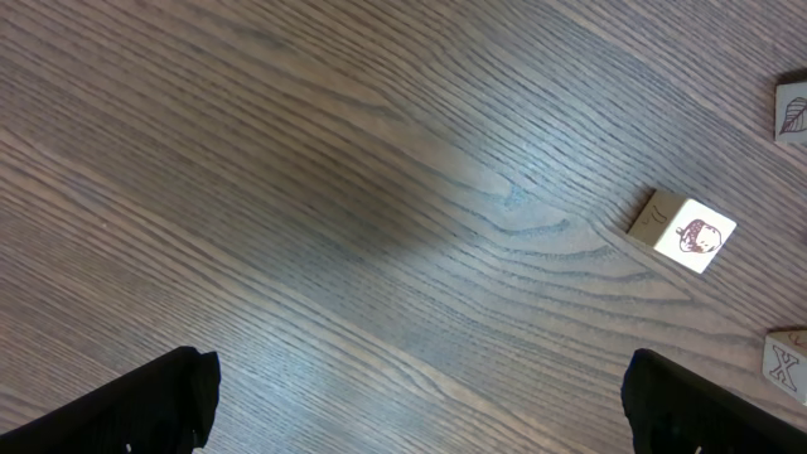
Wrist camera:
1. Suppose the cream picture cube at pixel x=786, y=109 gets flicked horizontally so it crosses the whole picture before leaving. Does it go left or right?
left
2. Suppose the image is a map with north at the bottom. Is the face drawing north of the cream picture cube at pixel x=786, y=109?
yes
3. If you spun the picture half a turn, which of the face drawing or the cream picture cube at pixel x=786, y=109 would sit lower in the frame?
the cream picture cube
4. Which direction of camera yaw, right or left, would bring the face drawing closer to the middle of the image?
right
